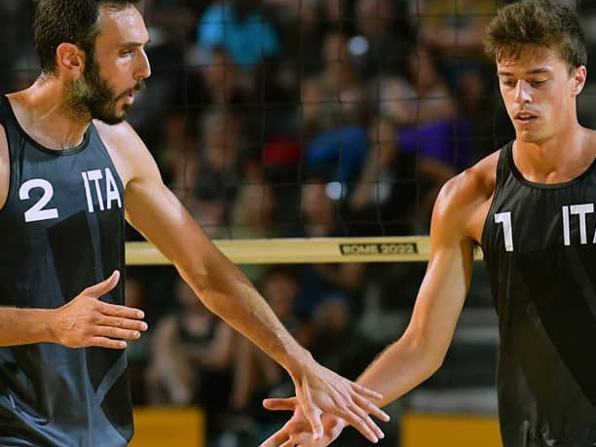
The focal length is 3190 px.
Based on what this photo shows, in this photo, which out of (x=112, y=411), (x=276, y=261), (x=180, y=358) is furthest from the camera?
(x=180, y=358)

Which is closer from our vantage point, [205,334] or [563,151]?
[563,151]

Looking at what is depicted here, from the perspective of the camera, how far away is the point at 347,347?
2016 cm

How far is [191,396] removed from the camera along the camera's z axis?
20100 mm

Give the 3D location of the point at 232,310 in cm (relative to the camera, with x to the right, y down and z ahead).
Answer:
(-20, 27, 994)

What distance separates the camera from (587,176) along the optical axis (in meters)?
9.88

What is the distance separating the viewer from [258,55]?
23.6 meters

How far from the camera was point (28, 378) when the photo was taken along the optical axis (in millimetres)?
9177

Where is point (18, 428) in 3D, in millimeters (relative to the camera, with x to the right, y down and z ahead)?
(-793, 583, 9058)

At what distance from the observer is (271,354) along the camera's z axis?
32.8ft

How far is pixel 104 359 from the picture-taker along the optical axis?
9608 millimetres

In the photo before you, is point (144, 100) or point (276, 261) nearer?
point (276, 261)

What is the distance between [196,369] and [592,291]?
10662 mm

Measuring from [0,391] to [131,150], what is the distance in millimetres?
1211

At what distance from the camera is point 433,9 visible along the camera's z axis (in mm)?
23730

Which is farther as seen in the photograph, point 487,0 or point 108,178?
point 487,0

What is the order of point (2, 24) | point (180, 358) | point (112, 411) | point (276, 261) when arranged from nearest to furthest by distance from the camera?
point (112, 411), point (276, 261), point (180, 358), point (2, 24)

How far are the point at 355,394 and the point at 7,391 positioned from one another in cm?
125

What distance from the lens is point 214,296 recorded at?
10.1m

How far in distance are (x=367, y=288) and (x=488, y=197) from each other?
1089cm

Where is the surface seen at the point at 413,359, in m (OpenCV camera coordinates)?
(0.37, 0.44, 10.25)

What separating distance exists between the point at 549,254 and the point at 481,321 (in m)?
12.7

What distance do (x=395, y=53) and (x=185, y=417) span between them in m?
4.96
